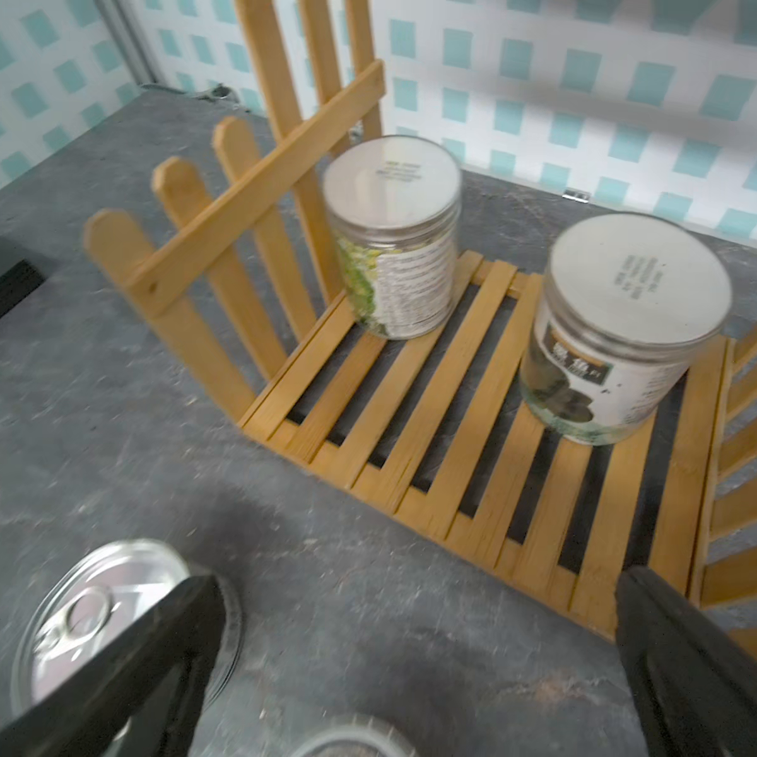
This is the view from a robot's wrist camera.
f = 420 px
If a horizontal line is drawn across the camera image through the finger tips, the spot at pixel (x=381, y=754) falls below it.
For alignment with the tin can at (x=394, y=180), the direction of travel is left.
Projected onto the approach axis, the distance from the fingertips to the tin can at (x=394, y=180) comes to 21.5cm.
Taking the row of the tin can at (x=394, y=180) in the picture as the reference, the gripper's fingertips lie below it.
